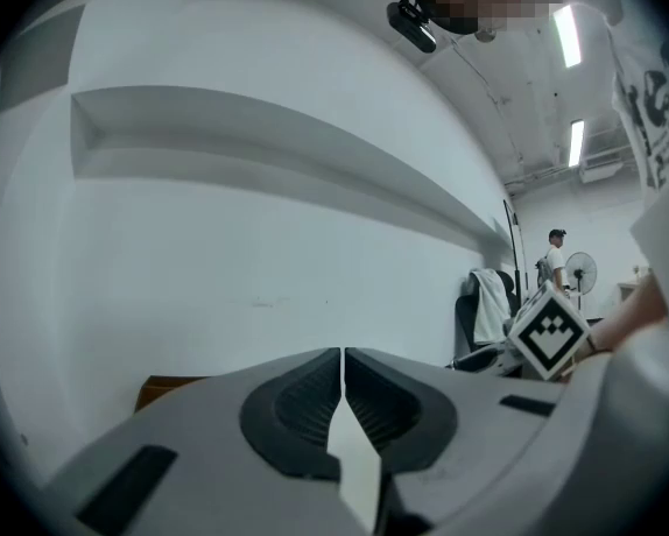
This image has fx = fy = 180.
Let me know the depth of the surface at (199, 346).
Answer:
Estimated at 32.5 cm.
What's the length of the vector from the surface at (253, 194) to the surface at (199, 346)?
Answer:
38.7 cm or so.
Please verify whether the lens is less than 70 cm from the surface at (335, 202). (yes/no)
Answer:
yes
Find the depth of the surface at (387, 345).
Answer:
60.4 cm from the camera.
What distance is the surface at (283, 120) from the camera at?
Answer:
The camera is 33.0 cm from the surface at (283, 120).
